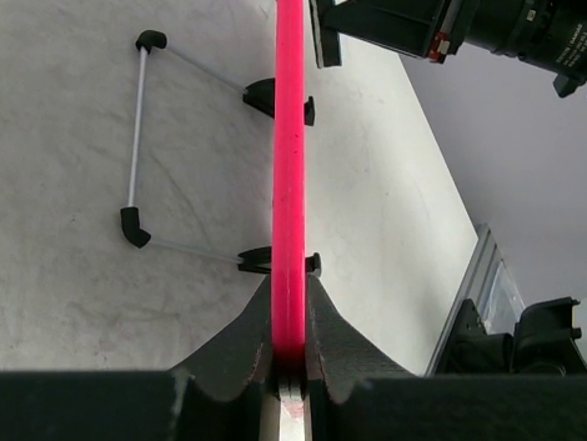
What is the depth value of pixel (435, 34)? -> about 14.1 in
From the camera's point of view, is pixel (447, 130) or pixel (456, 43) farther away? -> pixel (447, 130)
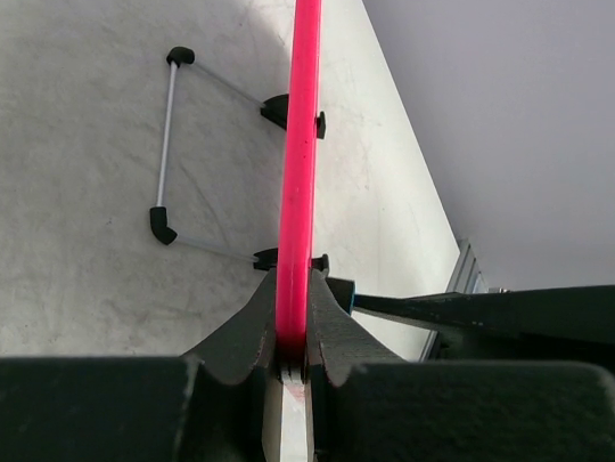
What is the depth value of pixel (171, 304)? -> about 11.5 in
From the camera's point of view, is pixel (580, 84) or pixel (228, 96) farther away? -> pixel (580, 84)
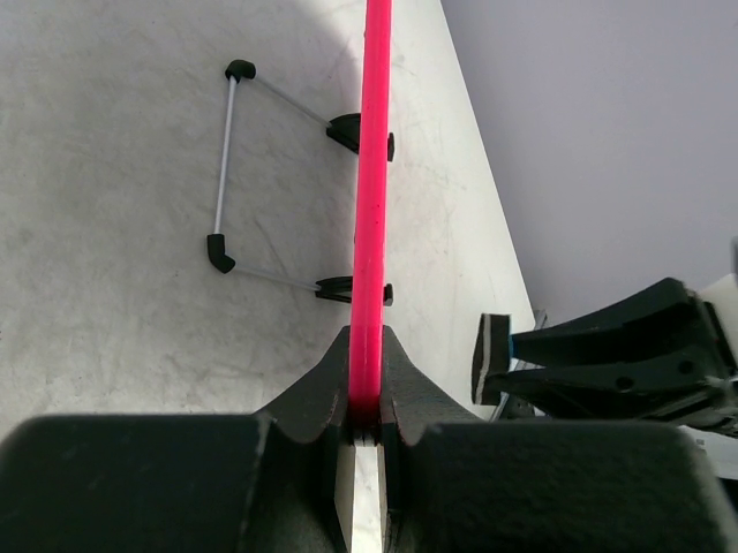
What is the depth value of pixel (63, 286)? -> about 8.7 in
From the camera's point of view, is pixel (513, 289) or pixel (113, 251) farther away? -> pixel (513, 289)
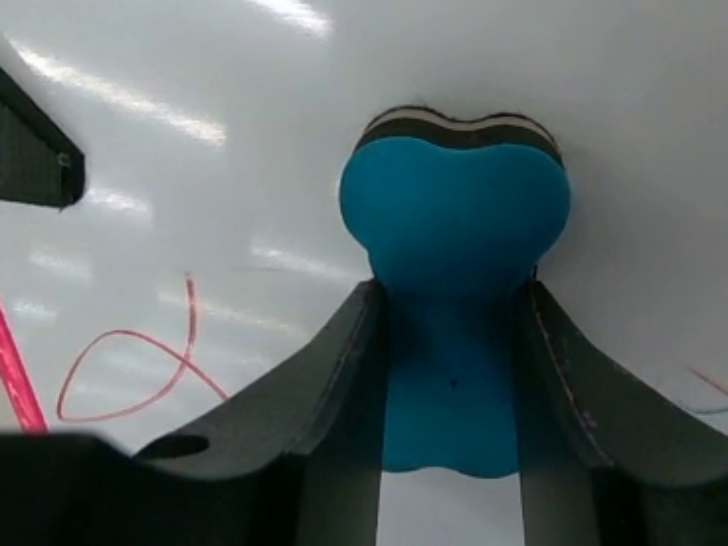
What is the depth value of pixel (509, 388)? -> about 5.9 in
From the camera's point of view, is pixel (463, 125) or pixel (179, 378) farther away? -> pixel (179, 378)
